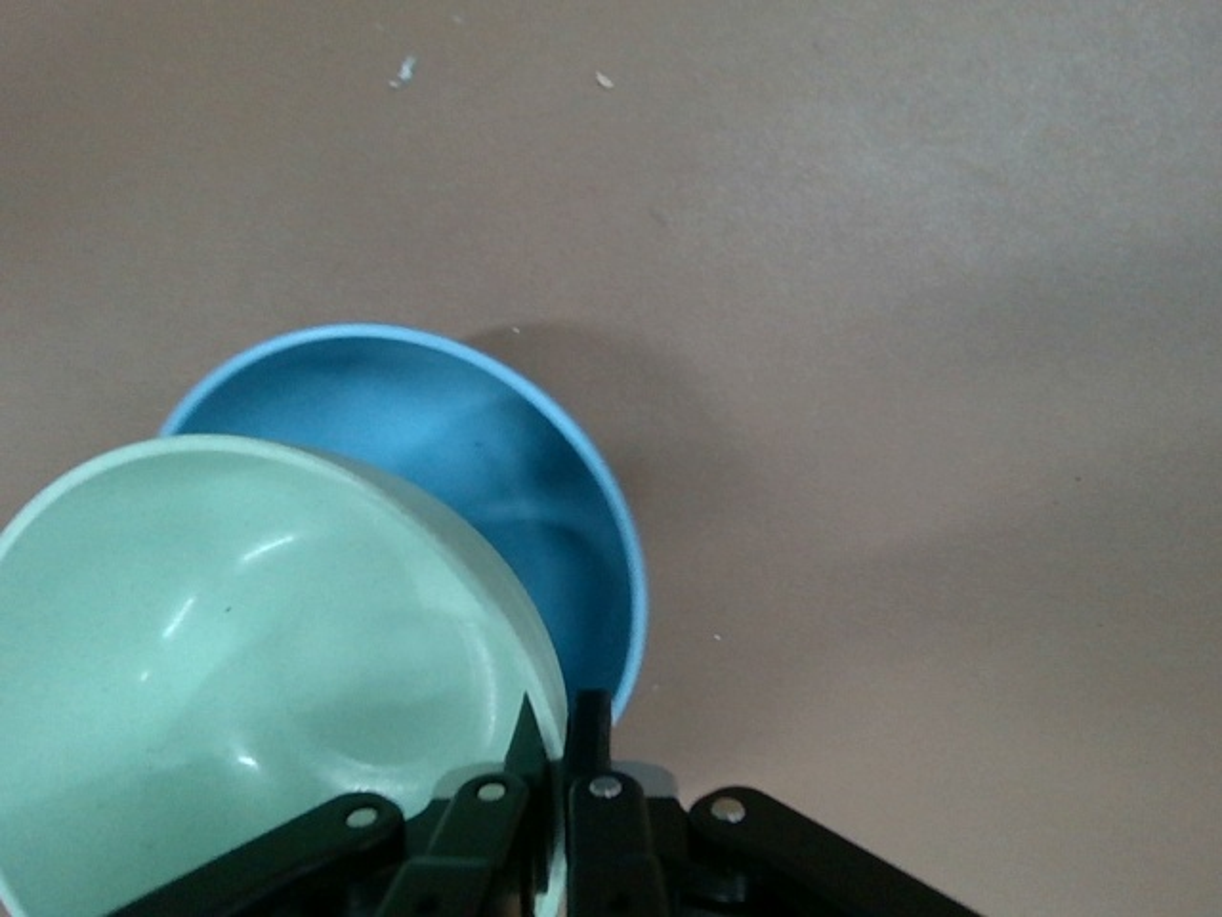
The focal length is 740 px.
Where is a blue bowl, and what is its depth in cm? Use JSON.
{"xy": [409, 402], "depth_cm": 21.6}
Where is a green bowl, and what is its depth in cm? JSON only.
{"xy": [252, 631], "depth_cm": 18.1}
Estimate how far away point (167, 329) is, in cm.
23.1
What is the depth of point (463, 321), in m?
0.22
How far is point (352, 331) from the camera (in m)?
0.20
